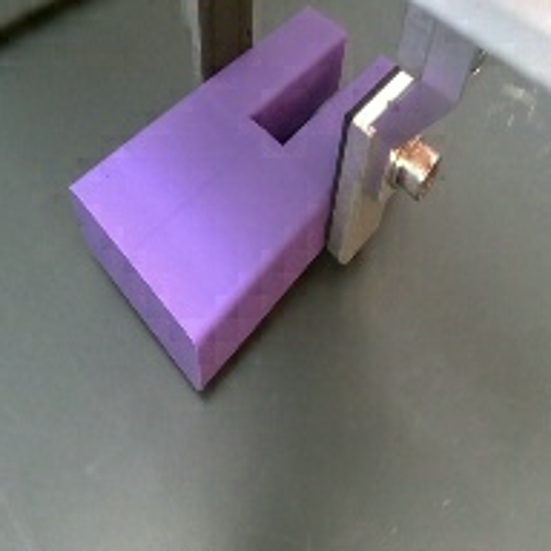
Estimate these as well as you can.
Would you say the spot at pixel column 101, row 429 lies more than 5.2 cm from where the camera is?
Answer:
Yes
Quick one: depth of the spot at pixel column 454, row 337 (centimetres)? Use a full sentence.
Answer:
The camera depth at the spot at pixel column 454, row 337 is 13.5 cm.
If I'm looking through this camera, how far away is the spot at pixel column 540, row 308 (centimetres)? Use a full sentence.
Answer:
In this image, the depth of the spot at pixel column 540, row 308 is roughly 14.2 cm.
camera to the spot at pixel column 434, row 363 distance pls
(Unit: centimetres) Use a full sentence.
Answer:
In camera coordinates, the spot at pixel column 434, row 363 has a depth of 13.1 cm.
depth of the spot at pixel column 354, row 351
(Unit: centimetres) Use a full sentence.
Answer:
The distance from the camera to the spot at pixel column 354, row 351 is 13.1 cm.
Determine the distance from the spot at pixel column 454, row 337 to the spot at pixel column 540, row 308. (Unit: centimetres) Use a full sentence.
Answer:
The distance of the spot at pixel column 454, row 337 from the spot at pixel column 540, row 308 is about 3.0 cm.
